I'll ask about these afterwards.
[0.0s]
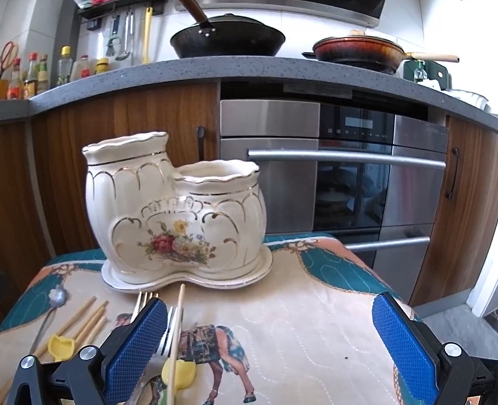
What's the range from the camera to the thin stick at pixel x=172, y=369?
5.7 in.

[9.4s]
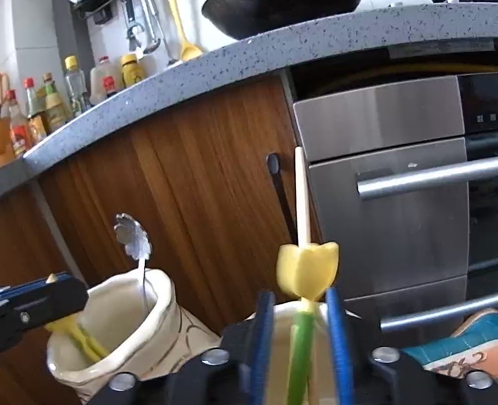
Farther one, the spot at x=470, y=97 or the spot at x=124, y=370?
The spot at x=470, y=97.

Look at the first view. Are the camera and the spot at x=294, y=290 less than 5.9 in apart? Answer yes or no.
No.

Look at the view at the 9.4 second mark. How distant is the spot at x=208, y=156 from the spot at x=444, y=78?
11.9 in.

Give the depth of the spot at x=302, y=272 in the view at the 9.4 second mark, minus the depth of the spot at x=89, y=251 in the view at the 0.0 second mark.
-6.8 in.

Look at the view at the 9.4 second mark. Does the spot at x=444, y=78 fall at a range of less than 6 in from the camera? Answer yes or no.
No.

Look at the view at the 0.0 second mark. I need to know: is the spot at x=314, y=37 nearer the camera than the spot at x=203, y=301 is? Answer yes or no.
No.

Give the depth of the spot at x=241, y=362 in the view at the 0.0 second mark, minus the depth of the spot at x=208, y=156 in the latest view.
-9.1 in.

